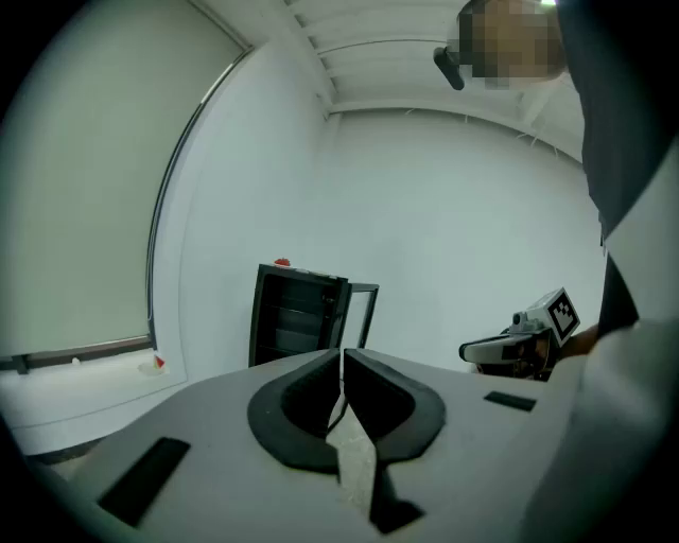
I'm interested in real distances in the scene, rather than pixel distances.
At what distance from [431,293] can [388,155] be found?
4.226ft

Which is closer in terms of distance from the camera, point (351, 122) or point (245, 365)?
point (245, 365)

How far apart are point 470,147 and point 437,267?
4.190 ft

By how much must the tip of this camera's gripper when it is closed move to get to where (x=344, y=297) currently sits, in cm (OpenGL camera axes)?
(0.9, -5.7, -53.6)

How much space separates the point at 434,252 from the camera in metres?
1.152

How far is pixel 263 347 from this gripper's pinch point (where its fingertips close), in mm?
747

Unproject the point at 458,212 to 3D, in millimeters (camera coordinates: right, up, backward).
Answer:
(978, 479, -1102)

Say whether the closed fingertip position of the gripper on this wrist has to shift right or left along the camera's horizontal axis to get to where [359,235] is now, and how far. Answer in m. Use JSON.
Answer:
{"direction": "right", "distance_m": 0.152}

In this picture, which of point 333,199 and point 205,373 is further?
point 333,199

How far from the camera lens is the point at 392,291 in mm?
1230

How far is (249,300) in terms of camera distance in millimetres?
1024

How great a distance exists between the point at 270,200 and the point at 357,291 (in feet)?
2.923

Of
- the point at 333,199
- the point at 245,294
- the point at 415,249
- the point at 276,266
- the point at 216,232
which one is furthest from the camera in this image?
the point at 333,199

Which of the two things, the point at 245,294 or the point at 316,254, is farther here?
the point at 316,254

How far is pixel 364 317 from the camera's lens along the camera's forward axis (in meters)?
0.937

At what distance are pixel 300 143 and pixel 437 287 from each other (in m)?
1.669

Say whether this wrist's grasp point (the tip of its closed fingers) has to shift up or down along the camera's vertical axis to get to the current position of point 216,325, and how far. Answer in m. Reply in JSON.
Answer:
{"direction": "down", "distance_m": 0.279}

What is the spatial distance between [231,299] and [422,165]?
183.2cm

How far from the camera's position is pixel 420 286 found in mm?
1171

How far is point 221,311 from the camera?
0.831m

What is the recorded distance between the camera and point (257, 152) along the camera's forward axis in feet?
2.751

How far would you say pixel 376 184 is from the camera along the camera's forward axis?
4.251ft

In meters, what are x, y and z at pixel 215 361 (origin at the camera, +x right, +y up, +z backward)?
(-0.799, -0.584, -0.798)

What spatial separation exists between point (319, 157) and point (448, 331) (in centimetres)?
197.8

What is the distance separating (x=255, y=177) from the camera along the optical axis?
0.884 m

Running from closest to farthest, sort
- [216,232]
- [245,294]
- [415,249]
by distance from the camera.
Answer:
[216,232]
[245,294]
[415,249]

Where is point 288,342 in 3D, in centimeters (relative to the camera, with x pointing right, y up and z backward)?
(-31.6, -43.6, -90.3)
